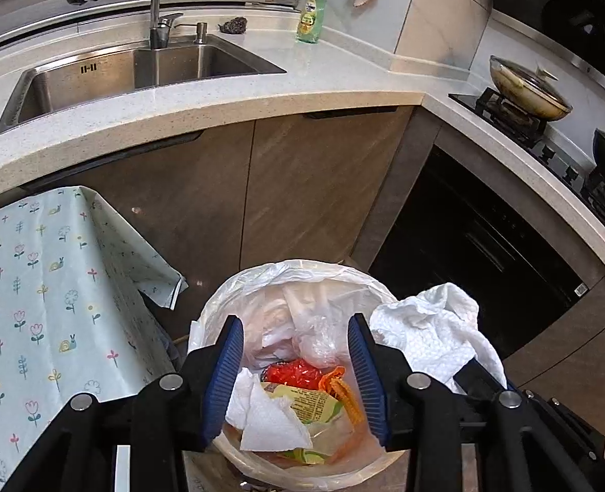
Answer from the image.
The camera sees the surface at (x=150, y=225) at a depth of 526mm.
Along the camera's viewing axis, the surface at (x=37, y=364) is 192mm out.
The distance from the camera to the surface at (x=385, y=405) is 74mm.
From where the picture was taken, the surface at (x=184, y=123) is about 414mm away.
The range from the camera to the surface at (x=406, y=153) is 872mm.
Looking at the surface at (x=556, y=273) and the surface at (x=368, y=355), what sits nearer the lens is the surface at (x=368, y=355).
